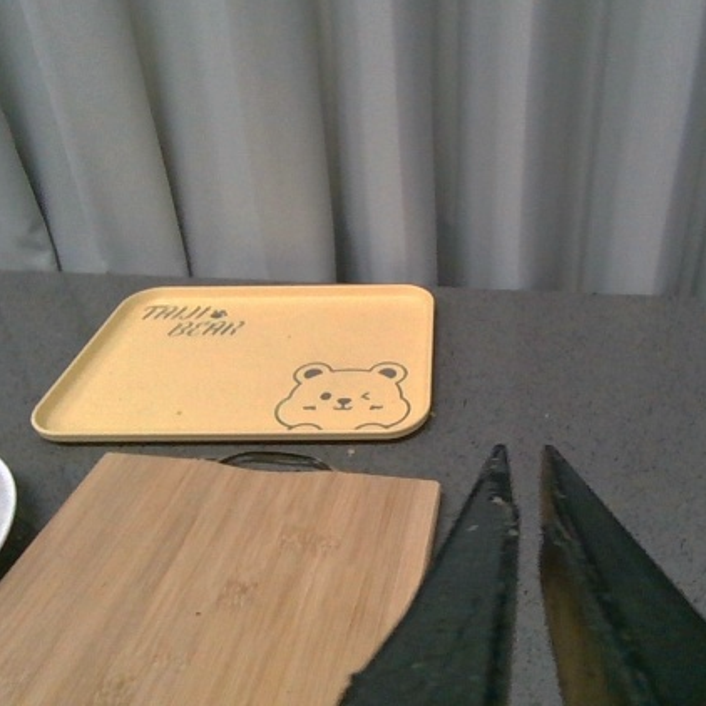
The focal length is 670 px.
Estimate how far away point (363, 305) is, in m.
0.687
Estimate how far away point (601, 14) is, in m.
0.614
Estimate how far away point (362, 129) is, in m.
0.654
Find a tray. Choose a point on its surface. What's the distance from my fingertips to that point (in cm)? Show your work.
Where the fingertips would meet: pixel (504, 462), depth ≈ 10.0 cm
Tray: pixel (223, 362), depth ≈ 60.1 cm
Ahead = object depth - fingertip depth = 60.1 - 10.0 = 50.1 cm
Right of the fingertips ≈ -21.5 cm
Down from the fingertips ≈ 2.2 cm
Total distance = √(ahead² + right² + down²) = √(50.1² + (-21.5)² + 2.2²) = 54.6 cm
